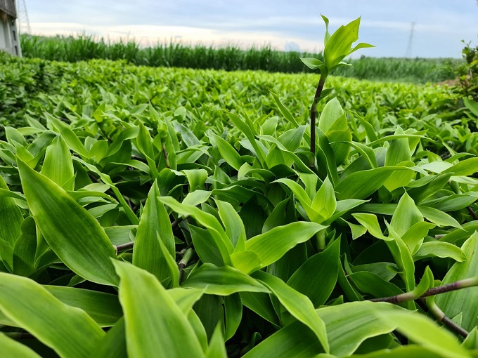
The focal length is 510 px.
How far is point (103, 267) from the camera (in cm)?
71.4
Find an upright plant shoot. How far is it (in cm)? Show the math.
Location: (329, 64)
Opposite edges: (311, 166), (358, 17)
Span in the image = √((358 - 311)² + (166 - 17)²) = 156 px
Physical span ≈ 26.6 cm
Distance = focal length × physical span / span in the image = 510 × 26.6 / 156 = 87.0 cm
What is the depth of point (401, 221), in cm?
82.7
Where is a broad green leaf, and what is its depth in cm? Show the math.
Location: (69, 228)
Opposite edges: (18, 162), (114, 284)
Span in the image = √((114 - 18)² + (284 - 162)²) = 155 px
Physical span ≈ 21.6 cm
Distance = focal length × physical span / span in the image = 510 × 21.6 / 155 = 71.1 cm
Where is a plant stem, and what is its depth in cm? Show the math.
Location: (313, 118)
Opposite edges: (311, 168), (321, 74)
Span in the image = √((321 - 311)² + (168 - 74)²) = 95 px
Physical span ≈ 17.1 cm
Distance = focal length × physical span / span in the image = 510 × 17.1 / 95 = 91.8 cm
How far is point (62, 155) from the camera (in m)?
0.931
